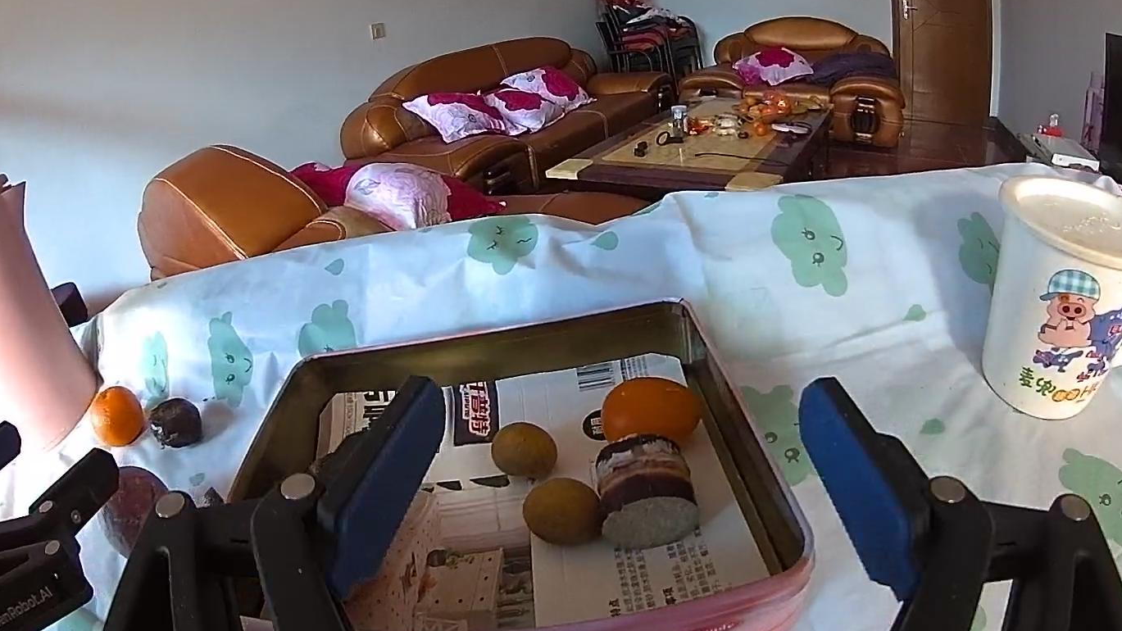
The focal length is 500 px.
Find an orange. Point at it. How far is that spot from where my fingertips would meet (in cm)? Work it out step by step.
Where the fingertips would meet: pixel (624, 383), depth ~ 12.9 cm
Orange: pixel (647, 403), depth ~ 19.5 cm
Ahead = object depth - fingertip depth = 19.5 - 12.9 = 6.6 cm
Right of the fingertips ~ 1.0 cm
Down from the fingertips ~ 2.7 cm
Total distance = sqrt(ahead**2 + right**2 + down**2) = sqrt(6.6**2 + 1.0**2 + 2.7**2) = 7.2 cm
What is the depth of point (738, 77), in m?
3.33
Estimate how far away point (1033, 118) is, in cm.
253.3
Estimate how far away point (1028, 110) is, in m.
2.60
